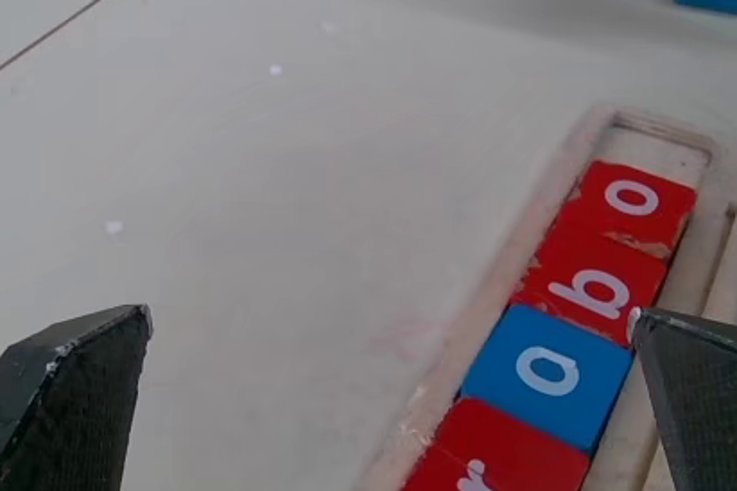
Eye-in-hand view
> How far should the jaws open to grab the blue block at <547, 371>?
about 1.3 inches
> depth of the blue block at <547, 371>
about 6.6 inches
